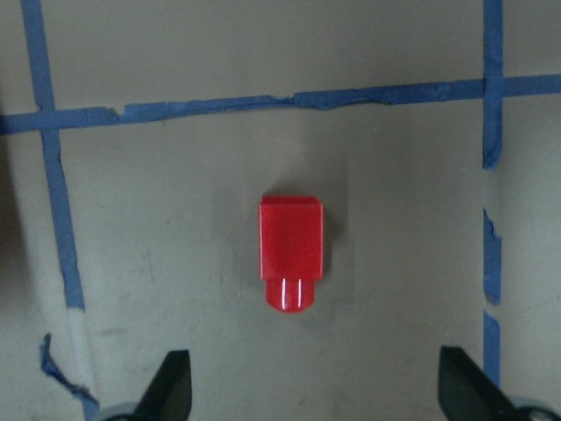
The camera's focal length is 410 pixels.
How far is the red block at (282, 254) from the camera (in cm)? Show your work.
Real size ≈ 3.1 cm
Endpoints: (259, 254), (323, 254)
Size in pixels = 323 − 259 = 64 px
Distance from the camera = focal length × real size / size in pixels = 410 × 3.1 / 64 = 19.9 cm
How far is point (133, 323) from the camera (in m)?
0.23
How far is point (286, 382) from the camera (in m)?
0.24
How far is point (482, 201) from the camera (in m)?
0.23
